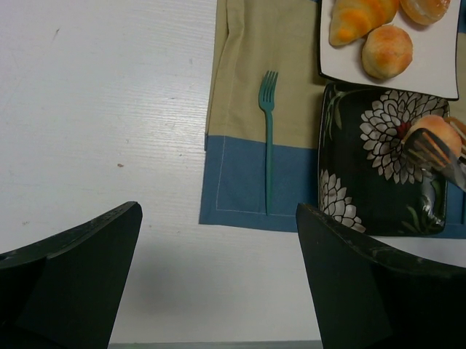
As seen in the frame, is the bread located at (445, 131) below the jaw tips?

No.

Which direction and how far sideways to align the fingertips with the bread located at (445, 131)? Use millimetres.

244 millimetres right, more or less.

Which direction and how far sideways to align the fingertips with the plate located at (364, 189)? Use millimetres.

187 millimetres right, more or less.

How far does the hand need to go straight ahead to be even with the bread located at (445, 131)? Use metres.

0.156 metres more.

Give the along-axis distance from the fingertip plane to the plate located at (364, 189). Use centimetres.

14.8 centimetres more.

